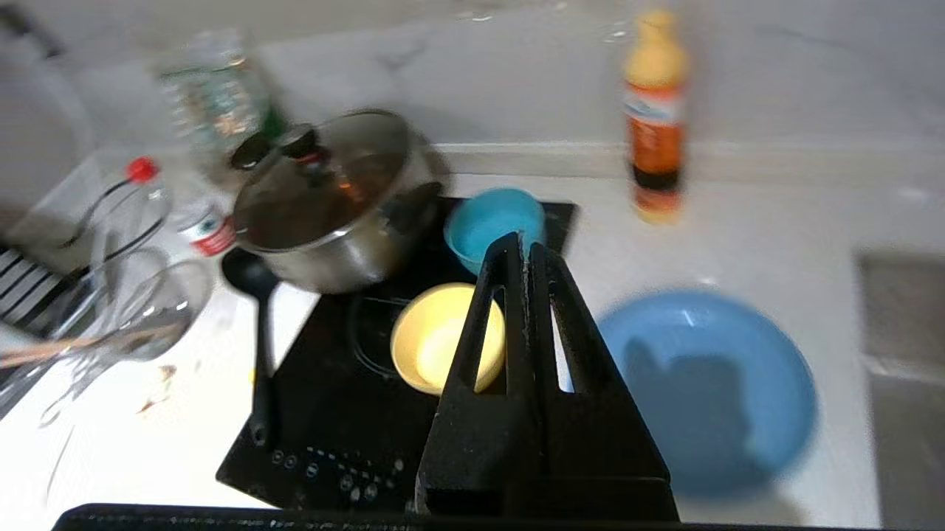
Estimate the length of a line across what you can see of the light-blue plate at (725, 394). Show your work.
Physical size ~ 18.2 cm
Opposite edges: (676, 289), (767, 482)
Size in the image = sqrt((767 - 676)**2 + (482 - 289)**2) = 213 px
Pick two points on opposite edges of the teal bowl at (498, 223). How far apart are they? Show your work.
Physical size ~ 12.2 cm
Opposite edges: (449, 246), (543, 204)
Size in the image = sqrt((543 - 449)**2 + (246 - 204)**2) = 103 px
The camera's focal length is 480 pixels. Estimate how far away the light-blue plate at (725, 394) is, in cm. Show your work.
Distance = focal length * physical size / size in the image = 480 * 18.2 / 213 = 41.0 cm
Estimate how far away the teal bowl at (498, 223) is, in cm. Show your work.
Distance = focal length * physical size / size in the image = 480 * 12.2 / 103 = 56.9 cm
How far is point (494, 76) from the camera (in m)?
0.60
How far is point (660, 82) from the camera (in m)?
0.43
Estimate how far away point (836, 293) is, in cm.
43.6
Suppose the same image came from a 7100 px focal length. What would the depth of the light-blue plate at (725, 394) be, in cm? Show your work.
Distance = focal length * physical size / size in the image = 7100 * 18.2 / 213 = 606.7 cm
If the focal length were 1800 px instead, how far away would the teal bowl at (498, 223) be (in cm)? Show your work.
Distance = focal length * physical size / size in the image = 1800 * 12.2 / 103 = 213.2 cm
